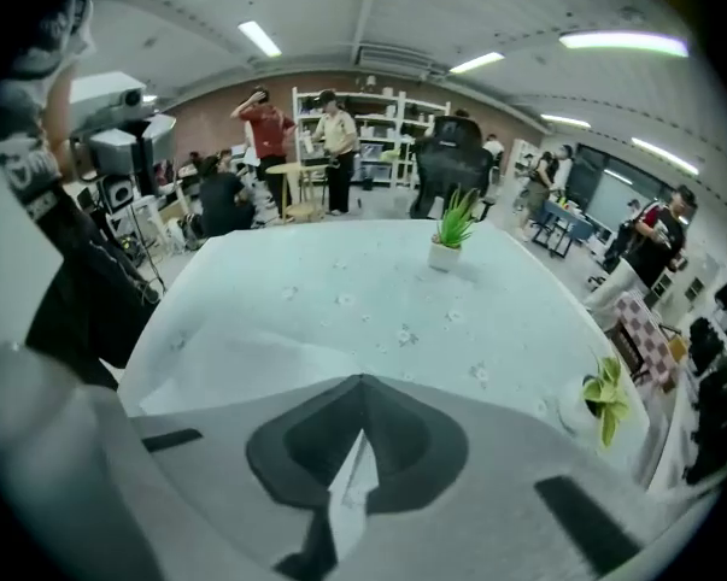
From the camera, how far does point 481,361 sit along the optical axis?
177mm

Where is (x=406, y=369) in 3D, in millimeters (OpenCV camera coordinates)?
(44, 80, 172)

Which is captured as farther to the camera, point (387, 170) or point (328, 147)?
point (387, 170)

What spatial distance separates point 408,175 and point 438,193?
3.13m

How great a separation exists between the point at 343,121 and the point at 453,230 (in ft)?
6.62

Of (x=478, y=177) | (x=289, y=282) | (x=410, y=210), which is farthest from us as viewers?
(x=410, y=210)

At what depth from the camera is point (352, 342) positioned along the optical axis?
192 millimetres

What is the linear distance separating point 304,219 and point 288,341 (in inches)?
93.05

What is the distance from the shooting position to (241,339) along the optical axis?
18.3 cm

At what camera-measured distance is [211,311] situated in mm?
207

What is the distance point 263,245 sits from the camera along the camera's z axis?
13.03 inches

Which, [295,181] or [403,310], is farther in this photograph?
[295,181]

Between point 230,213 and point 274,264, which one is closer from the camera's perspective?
point 274,264

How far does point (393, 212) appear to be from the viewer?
260.6 centimetres

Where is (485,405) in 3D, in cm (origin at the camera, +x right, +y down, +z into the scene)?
(12.4, 11.8, 14.7)

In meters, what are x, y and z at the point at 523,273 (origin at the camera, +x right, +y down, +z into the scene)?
(0.328, -0.034, 0.300)

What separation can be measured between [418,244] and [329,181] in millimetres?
2066

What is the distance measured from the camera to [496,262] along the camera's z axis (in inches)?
12.58

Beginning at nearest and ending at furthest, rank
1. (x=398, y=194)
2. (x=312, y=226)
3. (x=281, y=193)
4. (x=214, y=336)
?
(x=214, y=336) < (x=312, y=226) < (x=281, y=193) < (x=398, y=194)

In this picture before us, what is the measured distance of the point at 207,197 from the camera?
131.1 cm

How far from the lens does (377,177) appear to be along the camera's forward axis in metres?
3.57

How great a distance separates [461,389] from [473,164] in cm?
121.5

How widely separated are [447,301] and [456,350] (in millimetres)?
75
